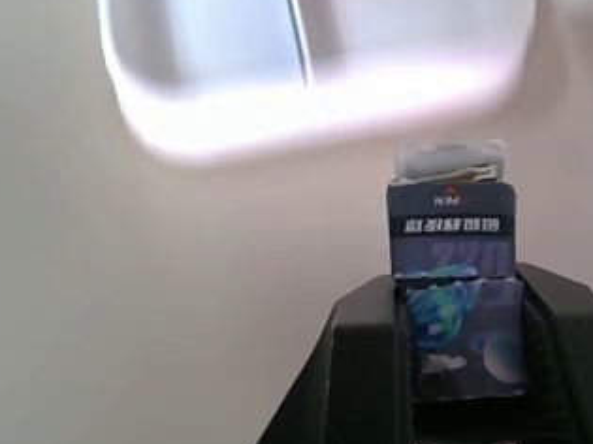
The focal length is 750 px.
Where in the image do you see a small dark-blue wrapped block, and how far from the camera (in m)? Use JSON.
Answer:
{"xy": [452, 298], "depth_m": 0.085}

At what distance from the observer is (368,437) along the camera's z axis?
0.207 ft

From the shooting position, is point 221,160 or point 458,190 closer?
point 458,190

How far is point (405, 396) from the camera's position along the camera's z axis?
0.219 feet

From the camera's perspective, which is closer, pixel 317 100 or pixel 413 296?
pixel 413 296

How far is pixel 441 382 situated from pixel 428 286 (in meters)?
0.012

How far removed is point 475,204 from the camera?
9.1 cm

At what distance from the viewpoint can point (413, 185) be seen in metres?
0.093

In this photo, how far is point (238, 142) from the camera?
15.9 cm

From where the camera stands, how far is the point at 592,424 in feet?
0.202

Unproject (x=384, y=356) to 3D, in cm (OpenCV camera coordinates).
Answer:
(0.9, 1.3, 7.1)

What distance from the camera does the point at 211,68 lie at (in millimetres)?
167

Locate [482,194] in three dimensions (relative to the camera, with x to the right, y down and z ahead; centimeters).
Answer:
(2.3, -0.3, 9.1)

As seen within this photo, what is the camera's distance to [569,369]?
0.068 metres

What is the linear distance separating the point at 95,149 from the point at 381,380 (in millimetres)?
113

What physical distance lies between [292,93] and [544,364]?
9.4cm

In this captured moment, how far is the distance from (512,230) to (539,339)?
18 millimetres
